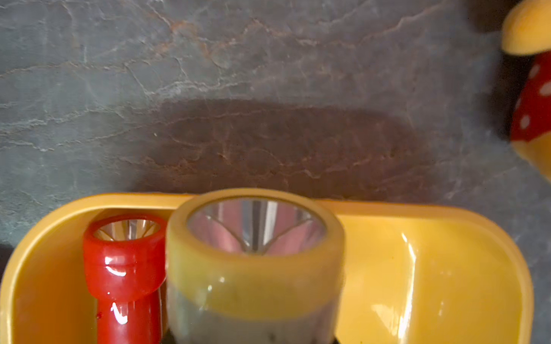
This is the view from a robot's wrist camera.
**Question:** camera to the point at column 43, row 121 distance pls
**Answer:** 5.8 inches

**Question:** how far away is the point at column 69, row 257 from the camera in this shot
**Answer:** 4.9 inches

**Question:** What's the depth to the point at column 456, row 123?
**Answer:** 7.8 inches

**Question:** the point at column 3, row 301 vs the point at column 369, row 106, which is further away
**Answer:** the point at column 369, row 106

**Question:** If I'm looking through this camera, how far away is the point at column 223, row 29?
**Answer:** 6.4 inches

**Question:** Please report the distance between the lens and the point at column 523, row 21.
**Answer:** 6.3 inches

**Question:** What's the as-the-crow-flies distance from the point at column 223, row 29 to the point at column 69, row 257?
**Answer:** 6.1 inches

